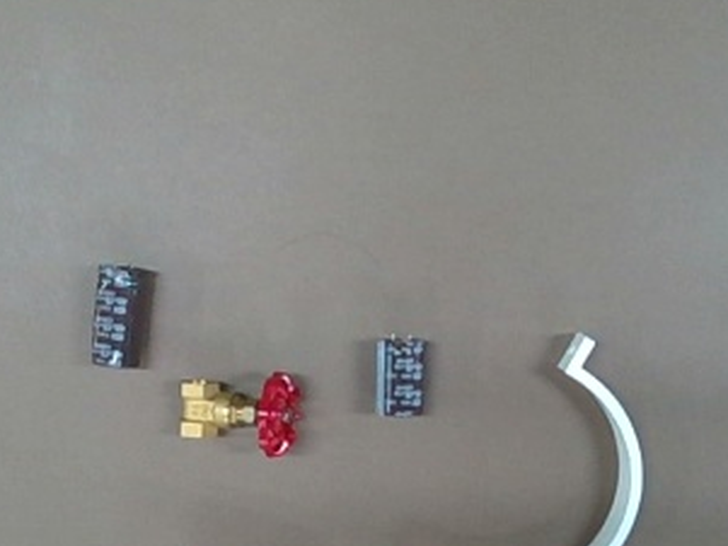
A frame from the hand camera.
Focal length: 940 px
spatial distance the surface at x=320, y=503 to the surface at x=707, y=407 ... 25.4 cm
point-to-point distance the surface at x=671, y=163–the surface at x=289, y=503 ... 32.0 cm
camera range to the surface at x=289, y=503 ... 59.0 cm
